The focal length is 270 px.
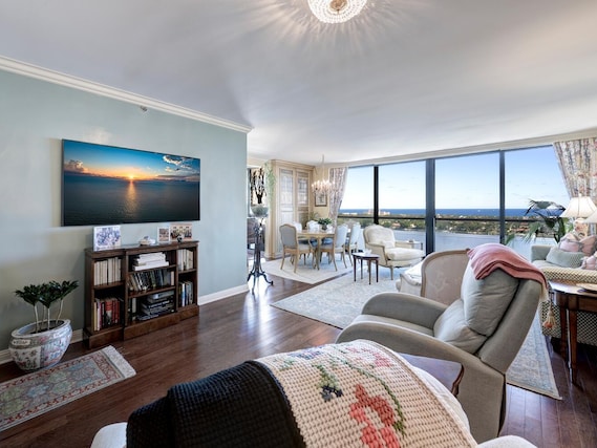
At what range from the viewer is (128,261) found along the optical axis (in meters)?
2.63

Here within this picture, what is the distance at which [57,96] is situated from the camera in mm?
2373

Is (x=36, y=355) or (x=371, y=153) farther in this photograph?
(x=371, y=153)

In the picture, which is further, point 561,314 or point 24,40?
point 561,314

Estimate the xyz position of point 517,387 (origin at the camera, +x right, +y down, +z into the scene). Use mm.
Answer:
(1575, 1180, 2039)

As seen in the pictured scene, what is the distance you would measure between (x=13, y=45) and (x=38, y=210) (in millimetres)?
1294

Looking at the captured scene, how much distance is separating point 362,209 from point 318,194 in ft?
4.23

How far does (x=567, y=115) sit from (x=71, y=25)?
5.36 metres

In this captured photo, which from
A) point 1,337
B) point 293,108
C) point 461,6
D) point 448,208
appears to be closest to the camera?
point 461,6

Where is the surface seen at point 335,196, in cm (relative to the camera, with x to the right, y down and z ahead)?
(97, -74, 736)

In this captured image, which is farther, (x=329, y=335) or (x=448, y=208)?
(x=448, y=208)

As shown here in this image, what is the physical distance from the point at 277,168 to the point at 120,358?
525cm

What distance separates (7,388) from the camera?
181 centimetres

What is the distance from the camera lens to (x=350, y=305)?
358 centimetres

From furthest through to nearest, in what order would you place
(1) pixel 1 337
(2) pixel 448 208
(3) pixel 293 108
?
(2) pixel 448 208 → (3) pixel 293 108 → (1) pixel 1 337

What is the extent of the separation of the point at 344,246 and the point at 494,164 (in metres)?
3.26

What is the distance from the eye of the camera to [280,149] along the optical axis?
5.56m

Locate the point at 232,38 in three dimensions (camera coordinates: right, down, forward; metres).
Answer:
(-0.48, -1.34, 1.92)

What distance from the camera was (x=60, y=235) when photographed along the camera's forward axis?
7.96 ft

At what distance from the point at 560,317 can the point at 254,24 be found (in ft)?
11.4

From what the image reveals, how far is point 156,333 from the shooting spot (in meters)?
2.73

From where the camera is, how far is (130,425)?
39 centimetres

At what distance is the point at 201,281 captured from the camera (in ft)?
11.6
